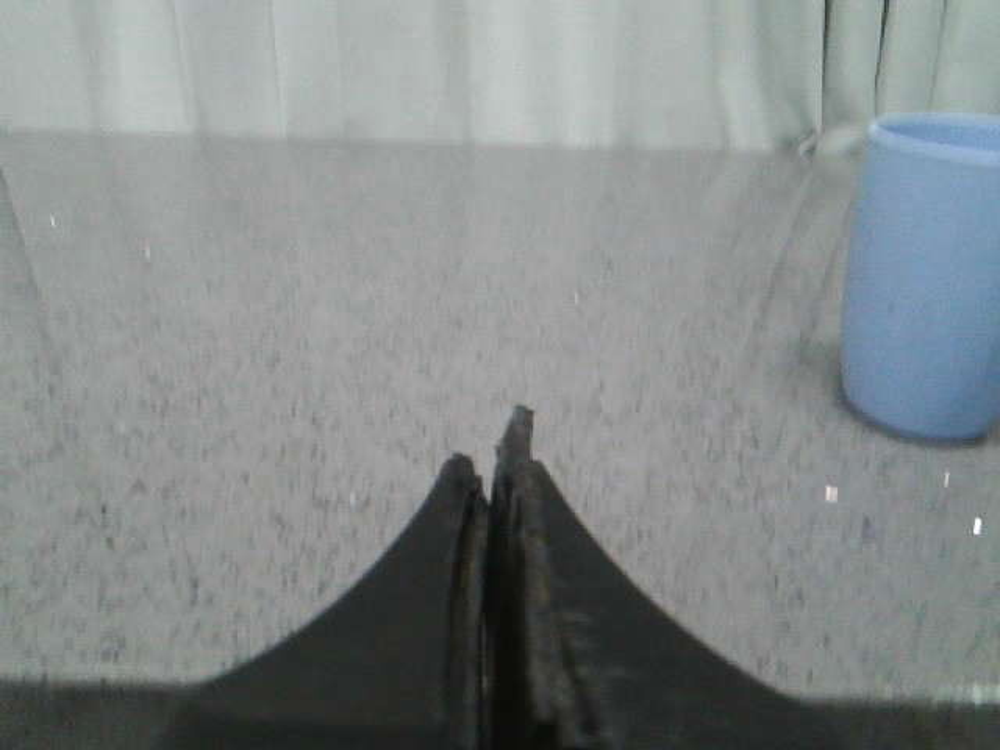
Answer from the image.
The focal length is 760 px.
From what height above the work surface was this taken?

The camera is at 155mm.

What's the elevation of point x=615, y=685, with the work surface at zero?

Its height is 102mm.

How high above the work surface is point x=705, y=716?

It's 103mm up.

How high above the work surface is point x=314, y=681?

Its height is 105mm.

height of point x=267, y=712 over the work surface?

Its height is 107mm.

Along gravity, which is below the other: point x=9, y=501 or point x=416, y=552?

It's point x=9, y=501.

